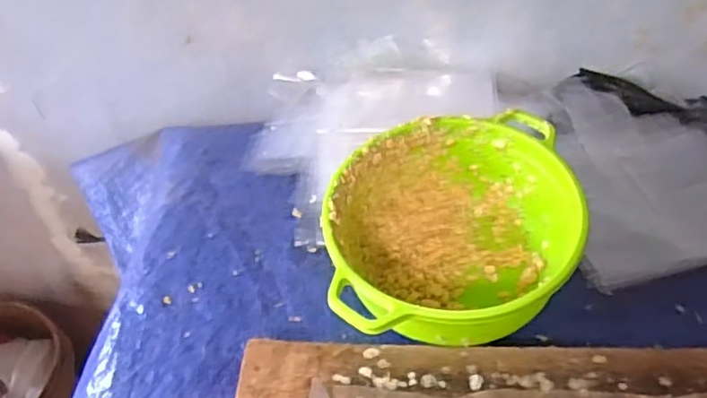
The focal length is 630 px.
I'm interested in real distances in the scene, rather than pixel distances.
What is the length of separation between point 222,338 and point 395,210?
203 mm

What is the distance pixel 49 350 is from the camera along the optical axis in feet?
3.62

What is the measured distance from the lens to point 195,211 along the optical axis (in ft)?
2.15

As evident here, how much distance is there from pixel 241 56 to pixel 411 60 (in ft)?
0.68

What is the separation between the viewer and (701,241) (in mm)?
597

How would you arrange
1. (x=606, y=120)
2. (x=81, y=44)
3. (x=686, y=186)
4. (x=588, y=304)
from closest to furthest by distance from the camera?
(x=588, y=304) < (x=686, y=186) < (x=606, y=120) < (x=81, y=44)

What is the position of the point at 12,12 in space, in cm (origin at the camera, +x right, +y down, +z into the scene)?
(-41.1, -22.5, 76.0)

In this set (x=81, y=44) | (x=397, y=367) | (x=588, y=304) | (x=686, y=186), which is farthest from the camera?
(x=81, y=44)

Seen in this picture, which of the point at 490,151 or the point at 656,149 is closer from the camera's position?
the point at 490,151

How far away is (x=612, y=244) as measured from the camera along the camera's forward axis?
1.999ft

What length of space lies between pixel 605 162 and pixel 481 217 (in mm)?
165

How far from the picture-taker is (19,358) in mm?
1071

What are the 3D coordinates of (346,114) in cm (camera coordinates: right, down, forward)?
(-0.8, -9.9, 73.6)

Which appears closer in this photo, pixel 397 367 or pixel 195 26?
pixel 397 367

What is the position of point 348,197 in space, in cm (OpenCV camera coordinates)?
(-0.4, -0.1, 55.9)

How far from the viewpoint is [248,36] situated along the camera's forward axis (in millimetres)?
763

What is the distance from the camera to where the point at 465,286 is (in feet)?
1.85

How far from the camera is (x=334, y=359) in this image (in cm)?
50.3

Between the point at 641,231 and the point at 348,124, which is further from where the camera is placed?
the point at 348,124

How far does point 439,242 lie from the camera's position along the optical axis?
595 mm

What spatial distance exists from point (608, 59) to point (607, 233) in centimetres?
24.9

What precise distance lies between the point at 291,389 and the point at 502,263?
0.22 m

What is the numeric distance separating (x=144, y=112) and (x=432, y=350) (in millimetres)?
541
